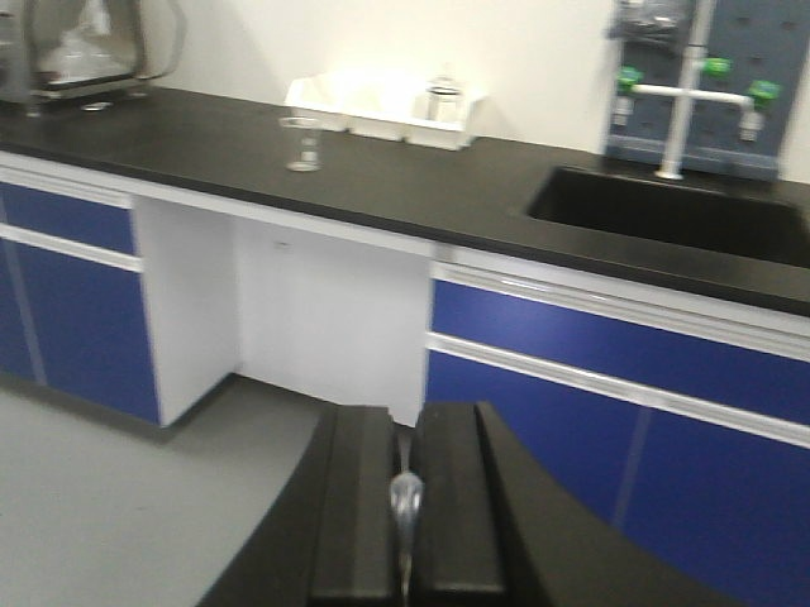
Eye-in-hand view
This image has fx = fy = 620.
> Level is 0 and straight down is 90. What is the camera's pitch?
Roughly 29 degrees.
